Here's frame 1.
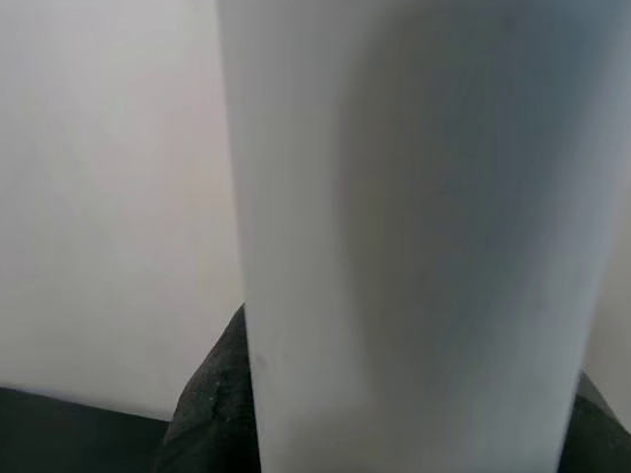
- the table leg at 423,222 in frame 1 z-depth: 5.5 centimeters
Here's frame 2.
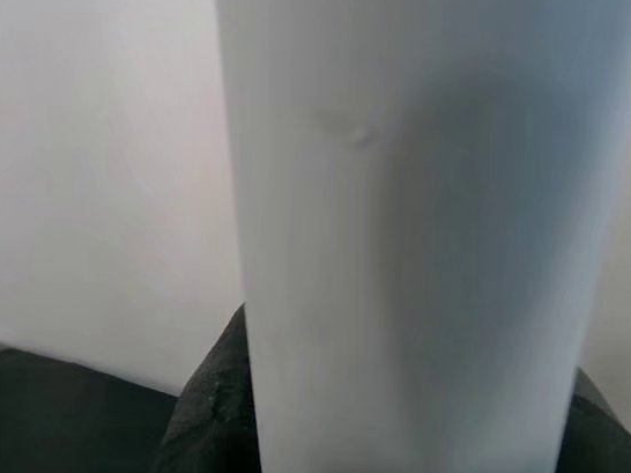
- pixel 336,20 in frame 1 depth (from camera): 5.5 centimeters
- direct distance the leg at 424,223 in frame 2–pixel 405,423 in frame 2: 2.8 centimeters
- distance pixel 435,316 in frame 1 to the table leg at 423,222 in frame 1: 1.2 centimeters
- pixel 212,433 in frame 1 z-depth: 6.4 centimeters
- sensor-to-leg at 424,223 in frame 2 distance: 5.6 centimeters
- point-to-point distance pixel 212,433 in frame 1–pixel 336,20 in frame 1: 5.6 centimeters
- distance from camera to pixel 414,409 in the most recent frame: 6.3 centimeters
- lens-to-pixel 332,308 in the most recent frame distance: 6.0 centimeters
